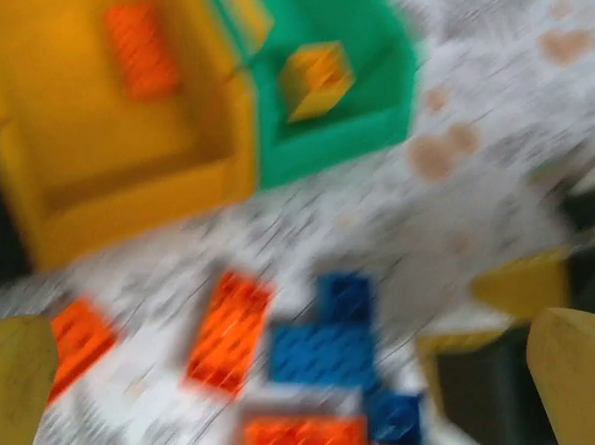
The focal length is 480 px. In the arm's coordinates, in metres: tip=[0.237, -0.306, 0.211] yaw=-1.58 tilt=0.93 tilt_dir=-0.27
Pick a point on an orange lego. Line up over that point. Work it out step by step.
Orange lego: at (227, 341)
Where the gripper would land: (174, 365)
Gap right in the image ≈ 0.024 m
Gap up in the image ≈ 0.011 m
Image right, in the arm's axes = (cos(yaw), sin(yaw)) = (cos(-1.58), sin(-1.58)) = (-0.009, -1.000)
Image up, in the arm's axes = (-sin(yaw), cos(yaw)) = (1.000, -0.009)
Move = gap right × image right + gap up × image up = 0.024 × (-0.009, -1.000) + 0.011 × (1.000, -0.009) = (0.011, -0.024) m
Goal = tip + move = (0.237, -0.306) + (0.011, -0.024) = (0.248, -0.330) m
Length of the move = √(0.011² + (-0.024)²) = 0.026 m
Lined up before the move (within 0.02 m)? 0.026 ≥ 0.02, so no
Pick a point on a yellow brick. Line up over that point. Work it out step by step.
Yellow brick: at (317, 78)
Where the gripper would land: (174, 365)
Gap right in the image ≈ 0.072 m
Gap up in the image ≈ 0.173 m
Image right, in the arm's axes = (cos(yaw), sin(yaw)) = (cos(-1.58), sin(-1.58)) = (-0.009, -1.000)
Image up, in the arm's axes = (-sin(yaw), cos(yaw)) = (1.000, -0.009)
Move = gap right × image right + gap up × image up = 0.072 × (-0.009, -1.000) + 0.173 × (1.000, -0.009) = (0.172, -0.074) m
Goal = tip + move = (0.237, -0.306) + (0.172, -0.074) = (0.409, -0.380) m
Length of the move = √(0.172² + (-0.074)²) = 0.187 m
Lined up before the move (within 0.02 m)? 0.187 ≥ 0.02, so no
